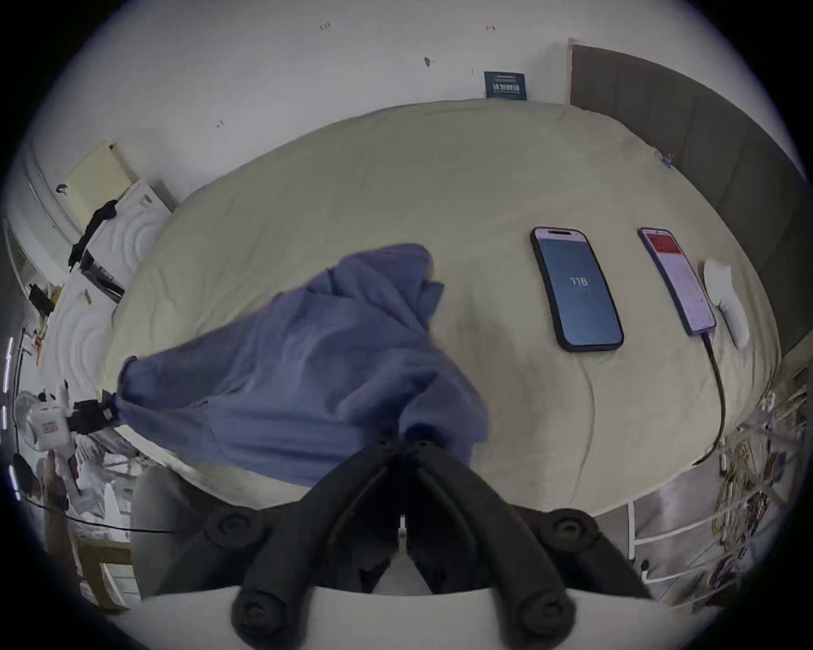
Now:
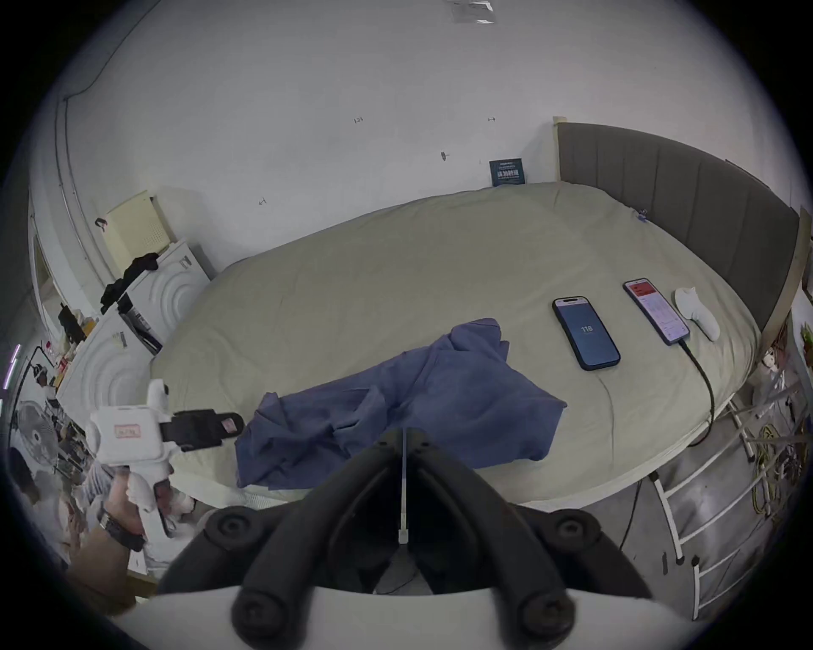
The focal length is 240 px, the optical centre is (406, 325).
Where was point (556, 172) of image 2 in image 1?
[566, 94]
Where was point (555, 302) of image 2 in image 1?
[536, 232]
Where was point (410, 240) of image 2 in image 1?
[362, 147]
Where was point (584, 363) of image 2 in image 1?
[564, 339]
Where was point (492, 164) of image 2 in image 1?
[487, 75]
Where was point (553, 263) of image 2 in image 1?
[543, 181]
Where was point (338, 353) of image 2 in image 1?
[239, 290]
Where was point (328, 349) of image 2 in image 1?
[232, 285]
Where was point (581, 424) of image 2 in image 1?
[535, 444]
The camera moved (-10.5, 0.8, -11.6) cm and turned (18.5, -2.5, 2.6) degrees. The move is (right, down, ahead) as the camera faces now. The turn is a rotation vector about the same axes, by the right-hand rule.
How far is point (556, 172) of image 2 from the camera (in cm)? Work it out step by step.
In image 1: (566, 94)
Lens distortion: too large to triangulate
Depth ≈ 93.9 cm
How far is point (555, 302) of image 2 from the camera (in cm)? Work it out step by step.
In image 1: (536, 232)
Lens distortion: too large to triangulate
Depth ≈ 36.4 cm
